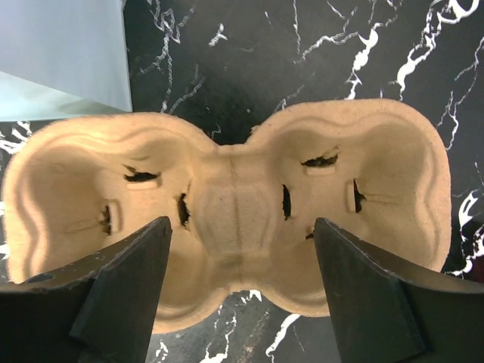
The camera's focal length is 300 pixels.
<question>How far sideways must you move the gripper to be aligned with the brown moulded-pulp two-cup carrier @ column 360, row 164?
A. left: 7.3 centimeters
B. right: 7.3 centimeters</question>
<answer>B</answer>
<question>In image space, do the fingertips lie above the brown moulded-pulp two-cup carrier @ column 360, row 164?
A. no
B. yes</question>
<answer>A</answer>
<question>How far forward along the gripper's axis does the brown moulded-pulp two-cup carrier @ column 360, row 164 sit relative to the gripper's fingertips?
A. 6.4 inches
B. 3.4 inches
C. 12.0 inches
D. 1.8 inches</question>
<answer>D</answer>
